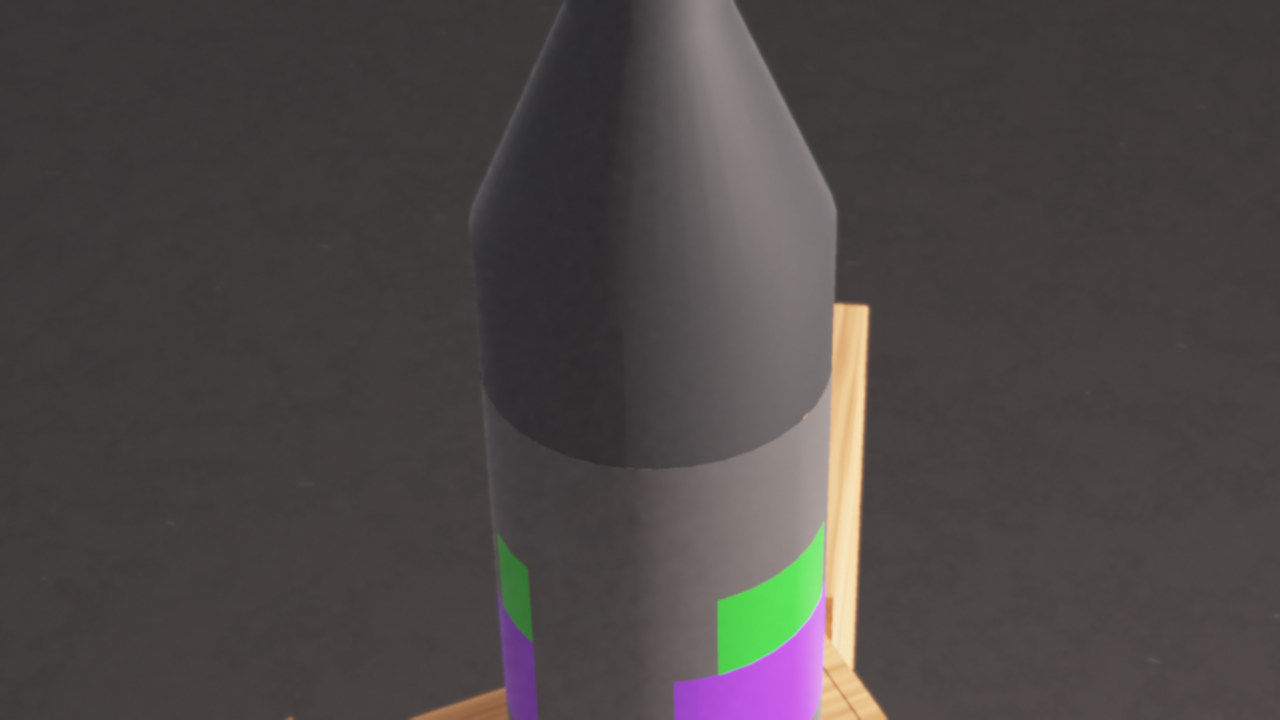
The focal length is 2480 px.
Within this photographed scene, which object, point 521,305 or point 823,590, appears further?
point 823,590

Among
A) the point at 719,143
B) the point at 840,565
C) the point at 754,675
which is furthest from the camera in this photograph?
the point at 840,565

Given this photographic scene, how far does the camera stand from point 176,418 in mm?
1573

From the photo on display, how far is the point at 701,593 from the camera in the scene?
20.75 inches

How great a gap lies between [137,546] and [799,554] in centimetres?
99.9

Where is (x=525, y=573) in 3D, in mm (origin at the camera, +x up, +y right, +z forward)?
(-47, -25, 541)

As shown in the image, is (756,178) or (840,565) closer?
(756,178)

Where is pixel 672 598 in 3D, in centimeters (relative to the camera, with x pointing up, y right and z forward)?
(-5.1, 0.7, 52.7)

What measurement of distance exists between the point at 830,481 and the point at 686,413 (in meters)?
0.238

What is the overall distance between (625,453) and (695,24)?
9.0 cm

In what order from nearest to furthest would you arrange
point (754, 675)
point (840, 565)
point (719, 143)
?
point (719, 143) < point (754, 675) < point (840, 565)

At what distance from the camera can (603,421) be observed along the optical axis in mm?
499

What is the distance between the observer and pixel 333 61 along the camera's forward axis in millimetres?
1911

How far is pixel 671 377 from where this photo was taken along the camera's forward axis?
490 mm

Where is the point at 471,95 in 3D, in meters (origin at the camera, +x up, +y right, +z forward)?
(0.199, -0.127, 1.868)

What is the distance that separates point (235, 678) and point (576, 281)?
3.122 feet

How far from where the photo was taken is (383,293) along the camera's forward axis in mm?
1673

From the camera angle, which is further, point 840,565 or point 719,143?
point 840,565

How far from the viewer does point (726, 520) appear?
20.33 inches

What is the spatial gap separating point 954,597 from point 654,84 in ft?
3.257

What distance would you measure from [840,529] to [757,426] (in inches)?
8.40

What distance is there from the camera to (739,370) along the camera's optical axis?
494mm

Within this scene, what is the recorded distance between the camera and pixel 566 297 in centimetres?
48.5
